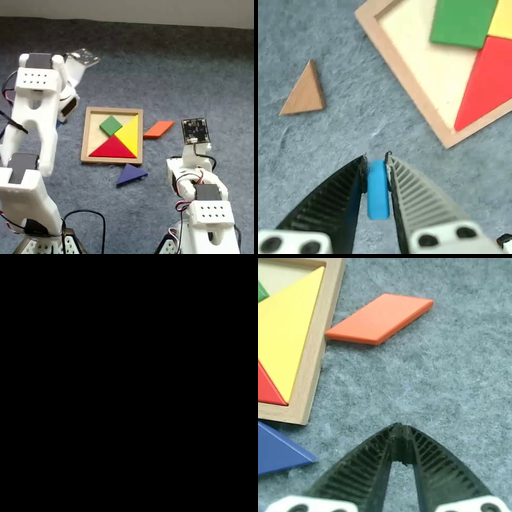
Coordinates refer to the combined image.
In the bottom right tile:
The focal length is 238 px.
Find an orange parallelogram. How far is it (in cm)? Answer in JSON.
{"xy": [380, 317], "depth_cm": 15.8}
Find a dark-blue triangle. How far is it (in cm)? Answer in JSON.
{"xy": [269, 451], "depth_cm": 13.8}
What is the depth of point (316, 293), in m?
0.16
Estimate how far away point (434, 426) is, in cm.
15.4
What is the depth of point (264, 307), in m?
0.16
